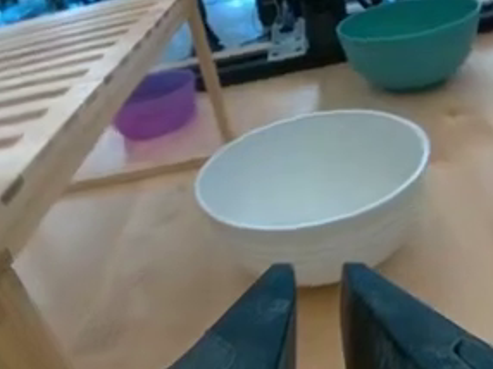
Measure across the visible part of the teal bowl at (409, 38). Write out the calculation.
True span: about 13.2 cm
Edge pixels: (346, 55), (477, 33)
Span in the image = sqrt((477 - 346)^2 + (55 - 33)^2) = 133 px
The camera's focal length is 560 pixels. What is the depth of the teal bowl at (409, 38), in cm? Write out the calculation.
Distance = focal length * true span / span in the image = 560 * 13.2 / 133 = 55.6 cm
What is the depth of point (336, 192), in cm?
40.2
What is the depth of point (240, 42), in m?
0.852
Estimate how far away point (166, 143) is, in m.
0.622
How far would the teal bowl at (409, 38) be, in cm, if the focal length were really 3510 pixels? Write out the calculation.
Distance = focal length * true span / span in the image = 3510 * 13.2 / 133 = 348.4 cm
